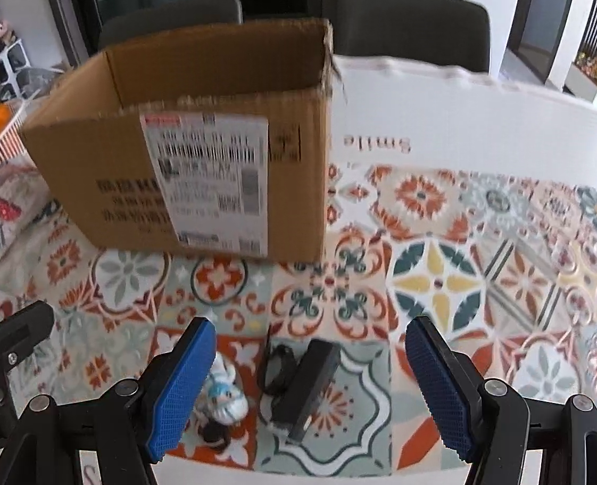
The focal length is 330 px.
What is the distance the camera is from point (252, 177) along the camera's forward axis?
0.19m

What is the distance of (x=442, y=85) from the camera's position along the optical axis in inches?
17.95

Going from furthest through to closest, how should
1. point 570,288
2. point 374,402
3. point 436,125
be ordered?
point 436,125, point 570,288, point 374,402

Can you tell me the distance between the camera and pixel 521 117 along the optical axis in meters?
0.41

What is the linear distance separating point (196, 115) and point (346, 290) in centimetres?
17.2

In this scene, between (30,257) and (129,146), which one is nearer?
(129,146)

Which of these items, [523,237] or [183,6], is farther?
[183,6]

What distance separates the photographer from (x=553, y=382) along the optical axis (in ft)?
0.63

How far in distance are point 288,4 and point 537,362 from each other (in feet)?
11.13

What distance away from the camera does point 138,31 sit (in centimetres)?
54.4

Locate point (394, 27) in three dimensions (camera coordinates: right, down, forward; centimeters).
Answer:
(21.3, -48.4, 60.2)

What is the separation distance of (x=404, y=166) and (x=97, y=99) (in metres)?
0.34

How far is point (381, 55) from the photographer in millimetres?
642

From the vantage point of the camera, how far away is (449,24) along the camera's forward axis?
1.860 feet

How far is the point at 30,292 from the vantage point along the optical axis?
266 mm

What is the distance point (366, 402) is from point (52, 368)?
27.2 centimetres

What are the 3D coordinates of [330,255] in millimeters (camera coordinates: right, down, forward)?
(27, 11, 280)
